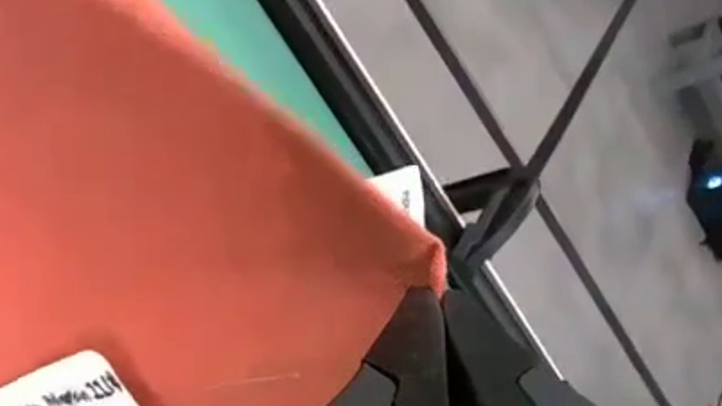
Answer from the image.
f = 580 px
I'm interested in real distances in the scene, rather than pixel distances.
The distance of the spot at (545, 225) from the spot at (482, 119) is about 1.6 ft.
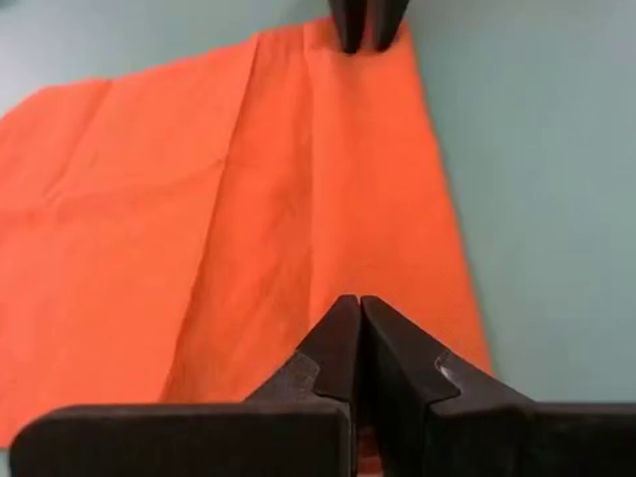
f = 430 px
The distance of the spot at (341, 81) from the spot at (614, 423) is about 0.7 ft.
